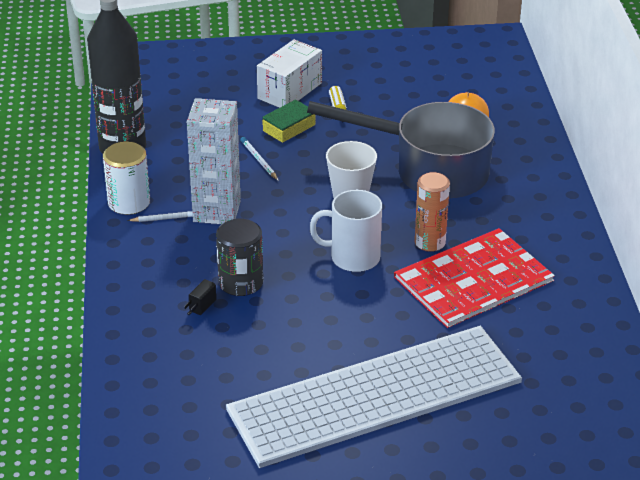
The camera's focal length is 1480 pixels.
Query: Could you tell me how far apart the keyboard at 370,395 and the can at 240,257 really are?
Result: Roughly 0.32 meters in a straight line.
Query: Report the depth value at the box at 214,160.
Result: It's roughly 2.49 meters from the lens.
Query: Determine the distance from the cup at 350,166 to the box at 214,160.
Result: 0.28 meters
Query: Does the spot at pixel 450,397 appear closer to the camera than the cup at 350,166 in this picture?
Result: Yes
Query: Between the can at 240,257 and the spot at pixel 82,127, which is further from where the shot was taken?
Result: The spot at pixel 82,127.
Query: What's the range from the camera to the spot at pixel 256,29?
Result: 4.58 meters.
